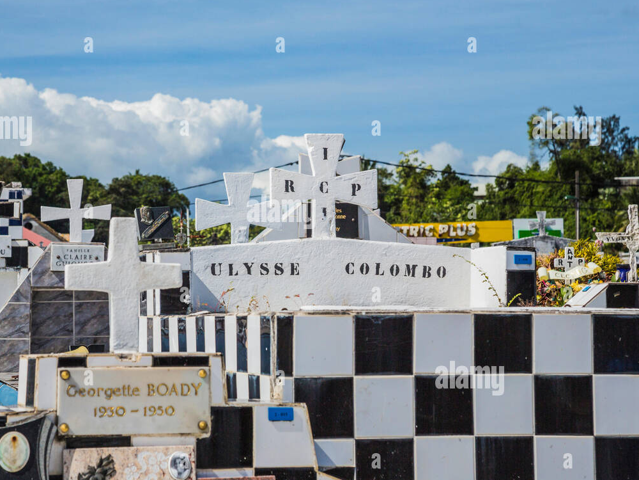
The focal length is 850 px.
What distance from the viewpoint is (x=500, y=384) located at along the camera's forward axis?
17.0 ft

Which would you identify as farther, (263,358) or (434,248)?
(434,248)

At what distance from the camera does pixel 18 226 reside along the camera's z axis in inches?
732

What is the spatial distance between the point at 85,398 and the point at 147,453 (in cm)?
43

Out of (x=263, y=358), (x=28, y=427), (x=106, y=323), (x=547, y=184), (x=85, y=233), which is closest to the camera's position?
(x=28, y=427)

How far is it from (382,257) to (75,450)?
4722 mm

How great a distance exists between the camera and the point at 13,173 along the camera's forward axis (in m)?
66.5

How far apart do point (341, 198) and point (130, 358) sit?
4860 mm

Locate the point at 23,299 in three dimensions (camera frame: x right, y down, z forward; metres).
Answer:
(-4.13, 0.83, 11.67)

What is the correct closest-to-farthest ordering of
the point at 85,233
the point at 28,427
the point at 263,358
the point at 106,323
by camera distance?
the point at 28,427 < the point at 263,358 < the point at 106,323 < the point at 85,233

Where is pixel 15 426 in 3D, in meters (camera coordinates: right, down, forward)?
(-1.47, 0.90, 4.04)

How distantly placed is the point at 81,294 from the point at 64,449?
7.42 metres

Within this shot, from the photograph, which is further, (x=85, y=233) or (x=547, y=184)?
(x=547, y=184)

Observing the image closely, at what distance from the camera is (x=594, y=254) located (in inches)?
468

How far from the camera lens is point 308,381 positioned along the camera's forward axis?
197 inches

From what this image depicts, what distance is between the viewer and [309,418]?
15.9ft

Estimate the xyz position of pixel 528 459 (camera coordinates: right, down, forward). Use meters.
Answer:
(1.26, 1.32, 5.17)

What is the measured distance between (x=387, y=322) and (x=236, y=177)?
520 centimetres

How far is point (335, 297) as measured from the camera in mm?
8162

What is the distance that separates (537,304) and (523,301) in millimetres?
636

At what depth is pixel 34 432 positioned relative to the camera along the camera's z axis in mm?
4099

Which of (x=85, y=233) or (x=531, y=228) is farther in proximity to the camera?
(x=531, y=228)

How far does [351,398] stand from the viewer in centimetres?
504
